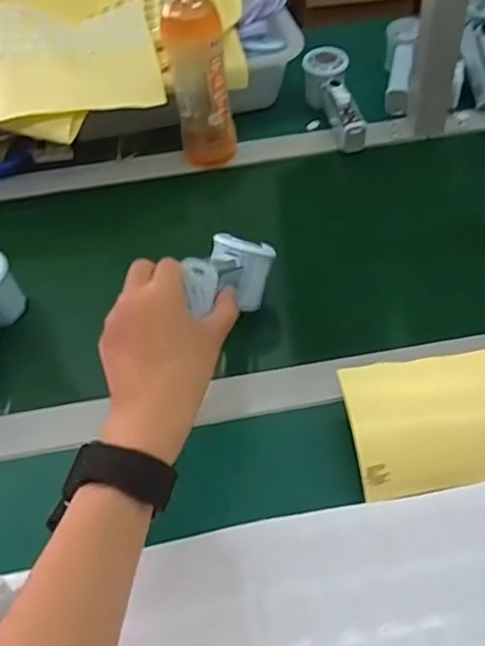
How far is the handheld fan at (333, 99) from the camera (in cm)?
71.7
